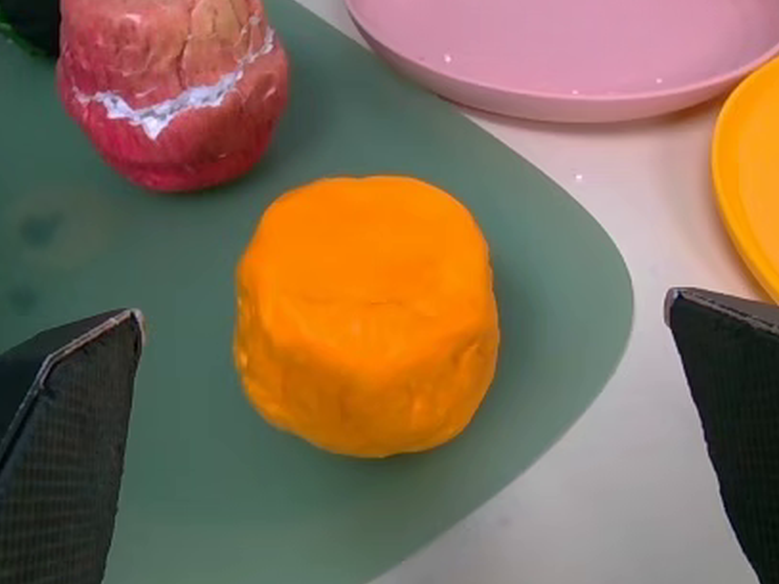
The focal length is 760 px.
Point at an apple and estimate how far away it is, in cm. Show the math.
Position in the image: (173, 69)
Endpoints: (71, 115), (266, 22)
Size in the image = √((266 − 71)² + (115 − 22)²) = 216 px
Real size ≈ 6.9 cm
Distance from the camera = focal length × real size ÷ size in the image = 760 × 6.9 ÷ 216 = 24.3 cm
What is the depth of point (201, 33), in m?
0.23
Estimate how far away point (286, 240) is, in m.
0.17
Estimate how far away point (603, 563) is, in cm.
17.5
